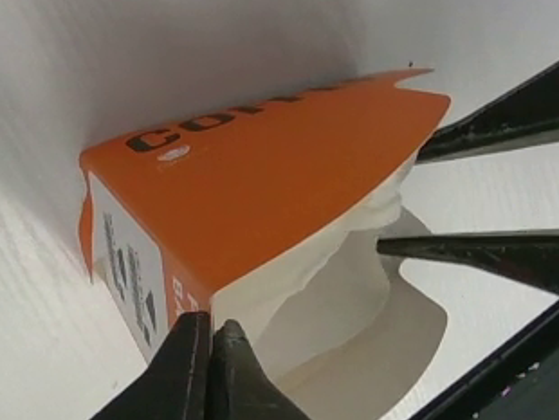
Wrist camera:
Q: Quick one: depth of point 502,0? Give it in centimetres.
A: 32.4 cm
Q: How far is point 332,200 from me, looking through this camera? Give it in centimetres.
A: 16.1 cm
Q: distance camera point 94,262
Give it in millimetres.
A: 251 mm
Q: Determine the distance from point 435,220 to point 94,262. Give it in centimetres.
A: 16.8 cm
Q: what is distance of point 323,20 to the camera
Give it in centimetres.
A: 28.1 cm
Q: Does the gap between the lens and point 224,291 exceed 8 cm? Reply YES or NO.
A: YES
